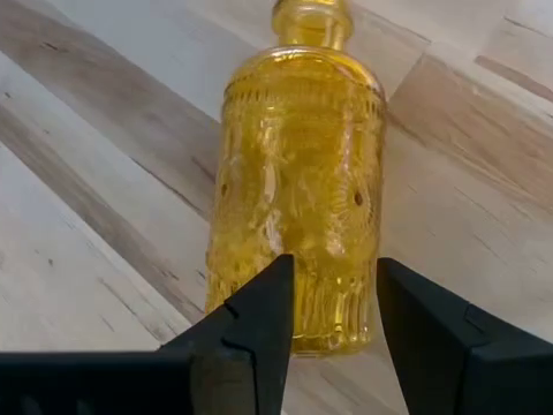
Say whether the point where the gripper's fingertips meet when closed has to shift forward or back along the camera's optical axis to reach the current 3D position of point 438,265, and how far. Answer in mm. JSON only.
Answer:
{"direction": "forward", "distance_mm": 46}

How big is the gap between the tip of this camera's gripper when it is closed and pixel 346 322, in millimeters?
19

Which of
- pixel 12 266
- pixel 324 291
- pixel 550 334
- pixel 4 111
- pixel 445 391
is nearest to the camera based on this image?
pixel 445 391

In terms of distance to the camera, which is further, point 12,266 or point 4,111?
point 4,111

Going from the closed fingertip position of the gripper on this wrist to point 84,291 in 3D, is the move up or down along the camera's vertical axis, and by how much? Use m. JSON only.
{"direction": "down", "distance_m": 0.026}

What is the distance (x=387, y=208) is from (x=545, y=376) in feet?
0.411

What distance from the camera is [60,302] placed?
0.213 m

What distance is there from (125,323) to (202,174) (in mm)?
87

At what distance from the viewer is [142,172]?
20.8cm

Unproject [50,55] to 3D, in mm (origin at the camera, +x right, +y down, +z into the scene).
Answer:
(-141, -95, 243)

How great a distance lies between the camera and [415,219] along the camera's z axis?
0.524ft

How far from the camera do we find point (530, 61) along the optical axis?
15.3 cm

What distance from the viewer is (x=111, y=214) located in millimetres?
211

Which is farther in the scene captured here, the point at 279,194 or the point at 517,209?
the point at 517,209

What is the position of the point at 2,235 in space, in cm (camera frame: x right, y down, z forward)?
(-16.2, 1.7, 23.4)

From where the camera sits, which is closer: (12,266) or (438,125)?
(438,125)

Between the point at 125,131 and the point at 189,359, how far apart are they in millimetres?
204

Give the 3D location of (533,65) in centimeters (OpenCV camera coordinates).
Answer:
(11.1, -6.2, 15.2)

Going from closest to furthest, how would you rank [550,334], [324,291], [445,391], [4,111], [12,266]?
1. [445,391]
2. [324,291]
3. [550,334]
4. [12,266]
5. [4,111]

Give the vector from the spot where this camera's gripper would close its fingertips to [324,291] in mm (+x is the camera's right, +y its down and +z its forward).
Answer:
(-4, 7, 7)

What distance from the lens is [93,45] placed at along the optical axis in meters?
0.233

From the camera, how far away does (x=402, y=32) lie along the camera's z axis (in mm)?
173

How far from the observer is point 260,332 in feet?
0.212

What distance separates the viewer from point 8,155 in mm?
242

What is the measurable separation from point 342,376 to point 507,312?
2.89 inches

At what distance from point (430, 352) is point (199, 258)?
5.37 inches
